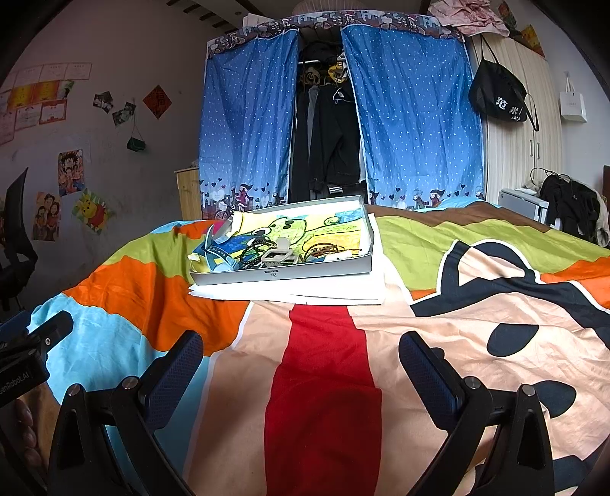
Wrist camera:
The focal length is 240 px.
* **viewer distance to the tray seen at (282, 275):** 39.0 cm
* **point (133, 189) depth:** 174.5 cm
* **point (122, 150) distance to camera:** 151.8 cm
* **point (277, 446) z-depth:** 15.7 cm
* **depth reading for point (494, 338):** 23.1 cm
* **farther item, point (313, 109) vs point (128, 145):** Point (128, 145)
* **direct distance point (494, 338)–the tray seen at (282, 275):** 34.8 cm
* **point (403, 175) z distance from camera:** 102.6 cm
